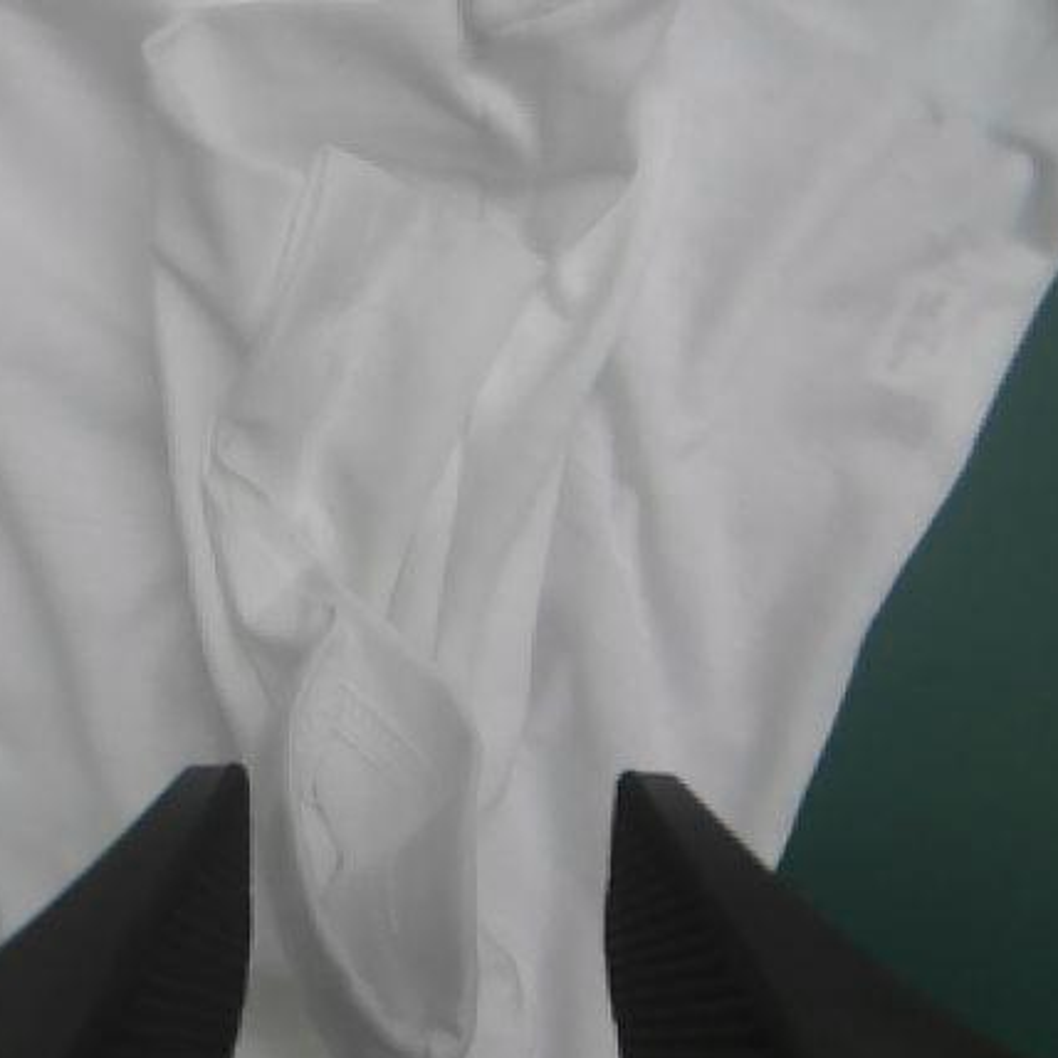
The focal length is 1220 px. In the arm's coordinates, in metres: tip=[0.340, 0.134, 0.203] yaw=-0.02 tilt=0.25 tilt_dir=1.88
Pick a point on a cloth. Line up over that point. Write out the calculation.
Cloth: pixel (426, 409)
Where the gripper would land: (469, 636)
Offset right in the image ≈ -0.010 m
Offset up in the image ≈ 0.042 m
Image right, in the arm's axes = (cos(yaw), sin(yaw)) = (cos(-0.02), sin(-0.02)) = (1.000, -0.020)
Image up, in the arm's axes = (-sin(yaw), cos(yaw)) = (0.020, 1.000)
Move = offset right · image right + offset up · image up = -0.010 · (1.000, -0.020) + 0.042 · (0.020, 1.000) = (-0.009, 0.042) m
New position = tip + move = (0.340, 0.134) + (-0.009, 0.042) = (0.331, 0.176) m
Distance to move = √((-0.009)² + 0.042²) = 0.043 m
Lined up to begin with (within 0.02 m)? 0.043 ≥ 0.02, so no
